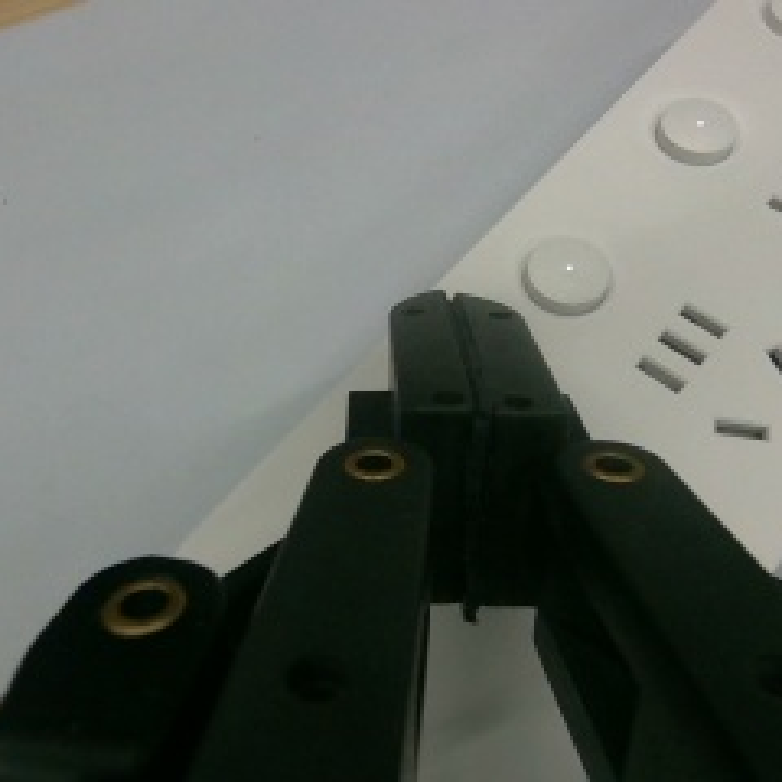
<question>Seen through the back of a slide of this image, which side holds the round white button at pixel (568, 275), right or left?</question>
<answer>left</answer>
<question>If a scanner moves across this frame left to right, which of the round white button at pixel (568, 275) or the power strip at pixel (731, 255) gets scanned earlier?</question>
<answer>the round white button</answer>
